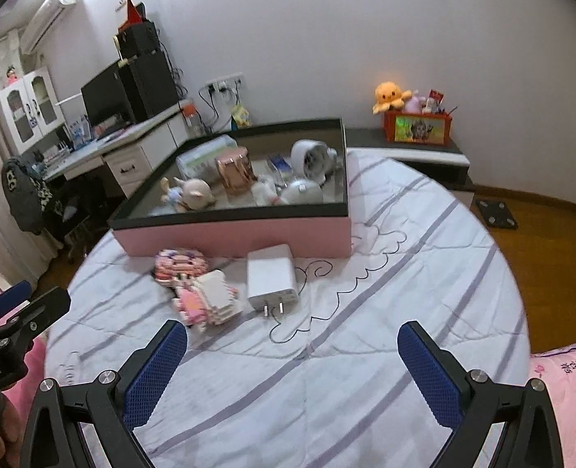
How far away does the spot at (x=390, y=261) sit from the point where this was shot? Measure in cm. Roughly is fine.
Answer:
21cm
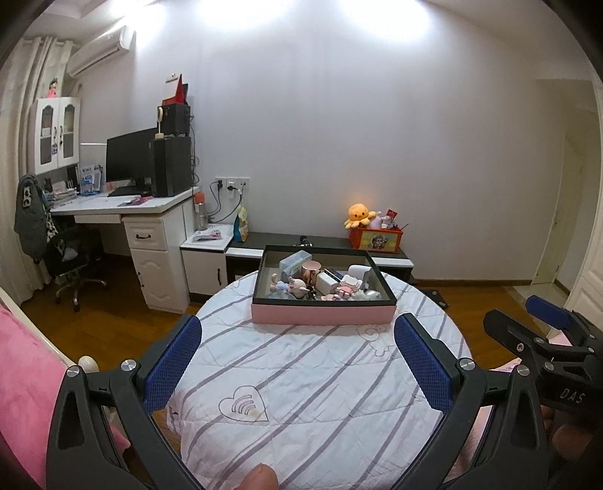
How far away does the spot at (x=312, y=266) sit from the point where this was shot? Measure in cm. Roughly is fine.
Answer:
53cm
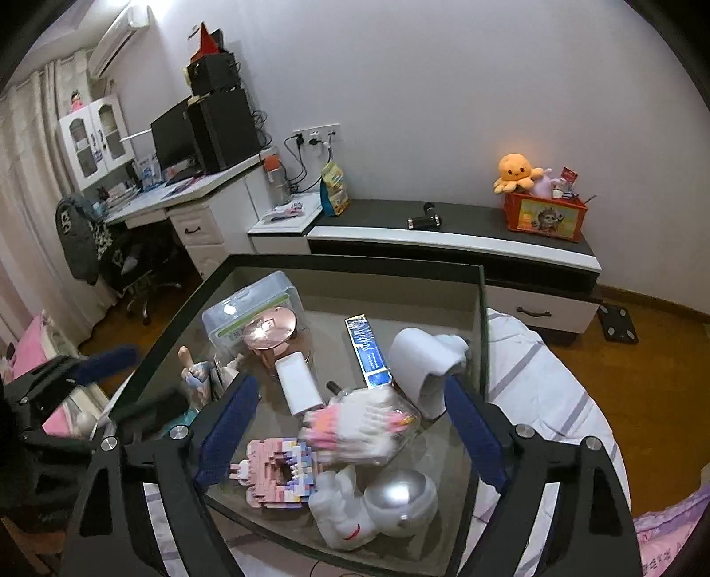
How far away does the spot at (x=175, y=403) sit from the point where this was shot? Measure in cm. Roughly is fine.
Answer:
10cm
